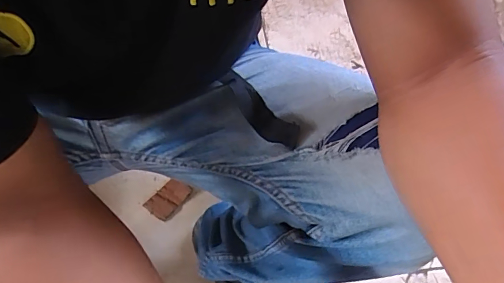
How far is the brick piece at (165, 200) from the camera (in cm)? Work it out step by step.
Endpoints: (154, 216), (186, 184)
Actual span ≈ 8.4 cm
Span in the image = √((186 - 154)² + (216 - 184)²) = 45 px
Focal length ≈ 400 px
Depth = focal length · actual span / span in the image = 400 · 8.4 / 45 = 74.7 cm
